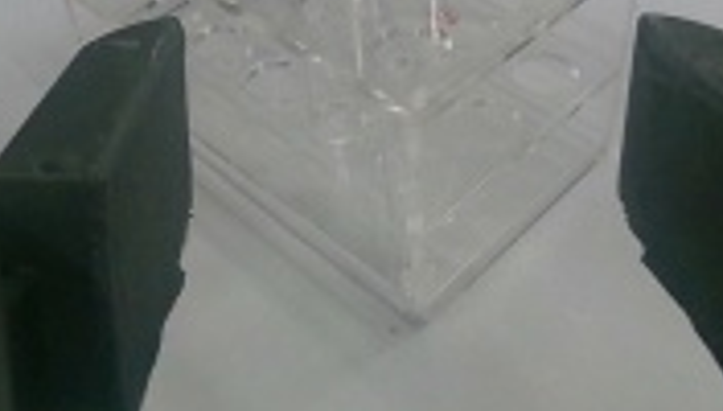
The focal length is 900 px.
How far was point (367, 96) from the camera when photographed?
0.18 m

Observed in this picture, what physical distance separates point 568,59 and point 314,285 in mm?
93

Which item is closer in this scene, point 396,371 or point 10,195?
point 10,195

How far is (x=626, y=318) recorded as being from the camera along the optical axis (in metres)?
0.22

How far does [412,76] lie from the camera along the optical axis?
179 millimetres

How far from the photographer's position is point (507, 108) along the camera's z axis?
0.734 feet

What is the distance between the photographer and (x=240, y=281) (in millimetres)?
235

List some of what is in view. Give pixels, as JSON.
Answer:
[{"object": "clear plastic tube rack", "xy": [379, 14]}]

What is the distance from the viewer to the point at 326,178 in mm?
226

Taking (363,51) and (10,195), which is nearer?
(10,195)

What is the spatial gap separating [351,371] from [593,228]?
7.6cm

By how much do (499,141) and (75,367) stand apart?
0.16 meters

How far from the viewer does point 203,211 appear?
0.822 ft

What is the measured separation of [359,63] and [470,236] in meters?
0.07

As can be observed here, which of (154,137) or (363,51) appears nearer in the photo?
(154,137)

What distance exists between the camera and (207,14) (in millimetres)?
217

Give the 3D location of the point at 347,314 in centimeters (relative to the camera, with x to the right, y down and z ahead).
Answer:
(-0.4, 2.6, 22.7)

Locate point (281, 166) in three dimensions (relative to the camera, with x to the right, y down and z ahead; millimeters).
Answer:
(-22, -11, 244)
